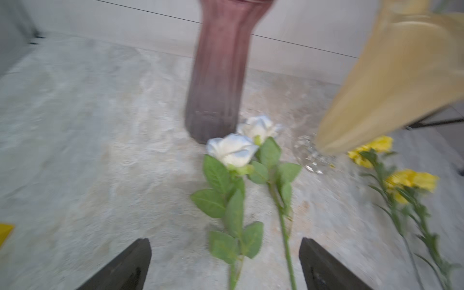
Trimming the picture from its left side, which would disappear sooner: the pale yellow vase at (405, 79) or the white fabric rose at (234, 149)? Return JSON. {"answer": "the white fabric rose"}
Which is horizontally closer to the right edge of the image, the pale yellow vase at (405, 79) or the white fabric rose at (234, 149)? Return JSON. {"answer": "the pale yellow vase"}
